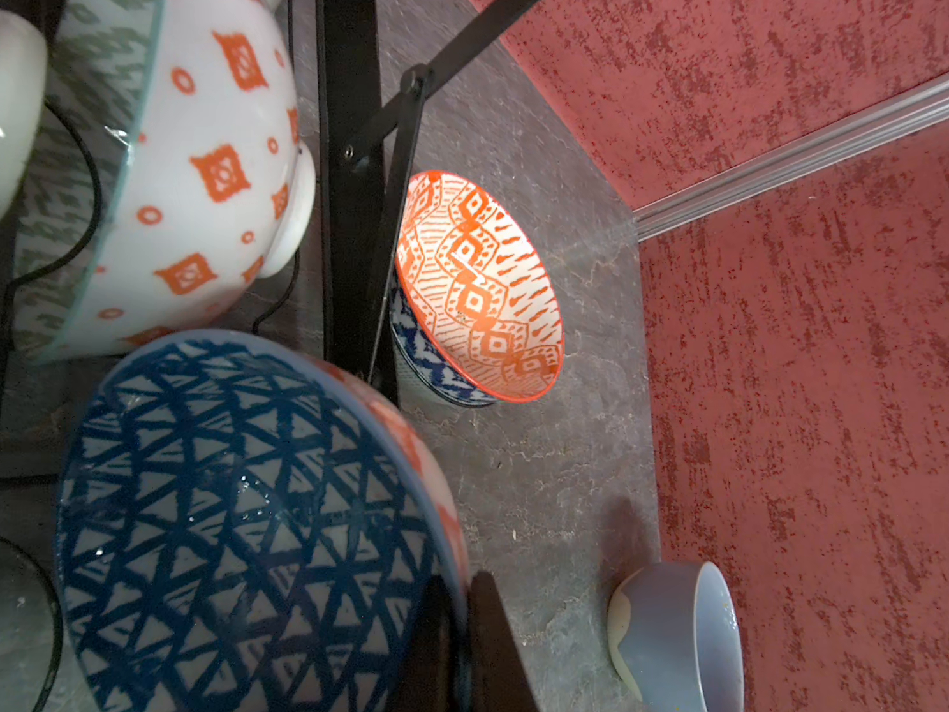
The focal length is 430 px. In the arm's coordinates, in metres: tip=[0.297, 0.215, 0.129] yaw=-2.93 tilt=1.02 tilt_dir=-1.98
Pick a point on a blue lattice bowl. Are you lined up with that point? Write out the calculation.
Blue lattice bowl: at (245, 533)
Spot straight below the gripper: (299, 567)
Gap right in the image ≈ -0.014 m
Gap up in the image ≈ 0.010 m
Image right, in the arm's axes = (cos(yaw), sin(yaw)) = (cos(-2.93), sin(-2.93)) = (-0.978, -0.210)
Image up, in the arm's axes = (-sin(yaw), cos(yaw)) = (0.210, -0.978)
Move = gap right × image right + gap up × image up = -0.014 × (-0.978, -0.210) + 0.010 × (0.210, -0.978) = (0.016, -0.007) m
New position = tip + move = (0.297, 0.215) + (0.016, -0.007) = (0.313, 0.208) m
Length of the move = √(0.016² + (-0.007)²) = 0.017 m
Lined up (within 0.02 m)? 0.017 < 0.02, so yes
